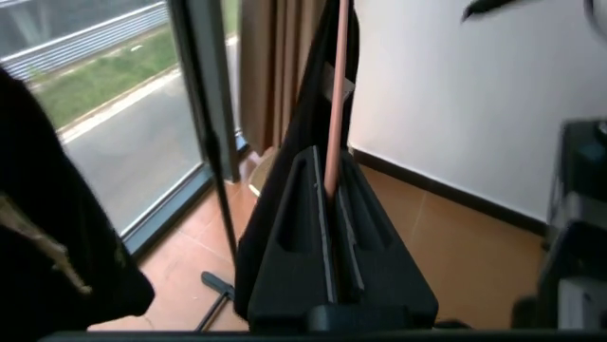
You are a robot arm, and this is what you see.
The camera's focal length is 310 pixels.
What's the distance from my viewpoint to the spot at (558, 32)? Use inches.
Depth: 37.5 in.
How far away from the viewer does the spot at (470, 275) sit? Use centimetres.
Roughly 129.8 cm from the viewpoint.
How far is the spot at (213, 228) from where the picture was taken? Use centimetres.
140.6 cm, roughly.
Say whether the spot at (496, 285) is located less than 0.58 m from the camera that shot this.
no
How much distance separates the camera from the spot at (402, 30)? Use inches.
Looks like 45.7 in.
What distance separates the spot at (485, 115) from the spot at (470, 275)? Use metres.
It comes to 0.685 m.
